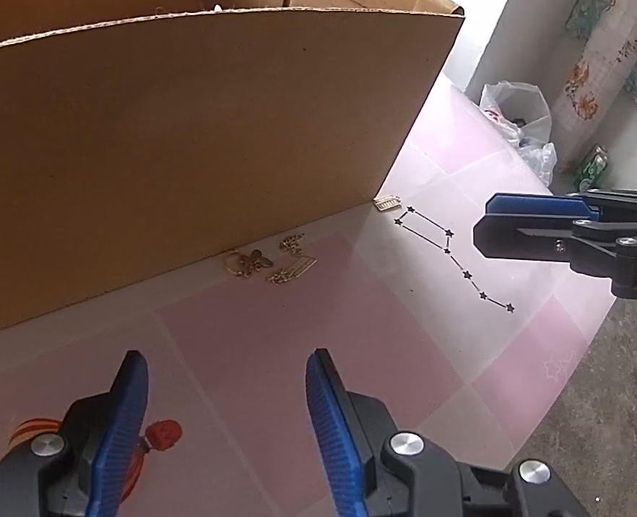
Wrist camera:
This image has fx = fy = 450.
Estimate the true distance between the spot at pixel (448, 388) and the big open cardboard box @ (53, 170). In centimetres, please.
Roughly 16.5 cm.
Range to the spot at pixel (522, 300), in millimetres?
223 mm or so.
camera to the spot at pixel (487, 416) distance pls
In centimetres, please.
It's roughly 17.3 cm from the lens.
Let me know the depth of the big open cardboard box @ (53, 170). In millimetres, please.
94 mm.
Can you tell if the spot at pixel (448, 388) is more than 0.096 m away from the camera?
Yes
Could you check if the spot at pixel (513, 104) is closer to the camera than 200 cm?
Yes
